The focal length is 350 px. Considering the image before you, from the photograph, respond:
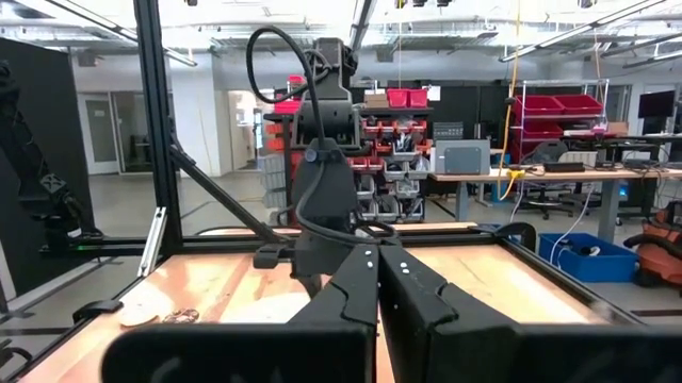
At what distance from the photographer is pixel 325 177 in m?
0.33

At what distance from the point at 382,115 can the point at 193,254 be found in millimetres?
1751

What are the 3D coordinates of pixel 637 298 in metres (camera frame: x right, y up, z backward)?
(1.791, -0.641, -2.071)

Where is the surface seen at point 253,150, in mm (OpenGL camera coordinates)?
(-1323, 627, -5089)

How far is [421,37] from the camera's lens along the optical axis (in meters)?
4.56

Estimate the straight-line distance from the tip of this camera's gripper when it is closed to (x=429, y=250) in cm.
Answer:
65.8

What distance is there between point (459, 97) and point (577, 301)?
3804mm

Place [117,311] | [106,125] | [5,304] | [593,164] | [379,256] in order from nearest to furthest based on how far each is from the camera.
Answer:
[379,256]
[117,311]
[5,304]
[593,164]
[106,125]

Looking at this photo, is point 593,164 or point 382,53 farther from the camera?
point 382,53

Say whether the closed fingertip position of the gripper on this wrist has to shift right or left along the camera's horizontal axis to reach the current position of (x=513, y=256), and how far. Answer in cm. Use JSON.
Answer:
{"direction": "right", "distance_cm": 33.5}

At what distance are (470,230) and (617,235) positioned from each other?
2.88m

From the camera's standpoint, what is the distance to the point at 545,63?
4.75m

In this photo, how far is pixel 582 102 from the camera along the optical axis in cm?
345.4

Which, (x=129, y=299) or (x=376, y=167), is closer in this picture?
(x=129, y=299)

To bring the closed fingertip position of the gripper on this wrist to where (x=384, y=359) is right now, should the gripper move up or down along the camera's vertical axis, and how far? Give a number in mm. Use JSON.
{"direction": "down", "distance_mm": 170}

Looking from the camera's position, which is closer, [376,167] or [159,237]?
[159,237]

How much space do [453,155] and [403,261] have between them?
2.29 meters

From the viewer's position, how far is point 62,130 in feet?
7.84

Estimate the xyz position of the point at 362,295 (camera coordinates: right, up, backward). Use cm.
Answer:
(0.4, -2.0, -6.8)

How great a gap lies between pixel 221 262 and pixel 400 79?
4349mm

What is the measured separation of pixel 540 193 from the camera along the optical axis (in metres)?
3.52

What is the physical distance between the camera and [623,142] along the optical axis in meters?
3.30

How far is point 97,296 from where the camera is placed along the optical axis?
2.33 meters

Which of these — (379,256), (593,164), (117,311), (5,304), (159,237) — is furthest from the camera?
(593,164)

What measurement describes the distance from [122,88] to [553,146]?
5253 mm

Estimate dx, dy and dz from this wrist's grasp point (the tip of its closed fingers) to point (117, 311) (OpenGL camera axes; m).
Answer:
(-0.355, -0.163, -0.413)

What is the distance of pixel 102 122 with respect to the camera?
465.2 centimetres
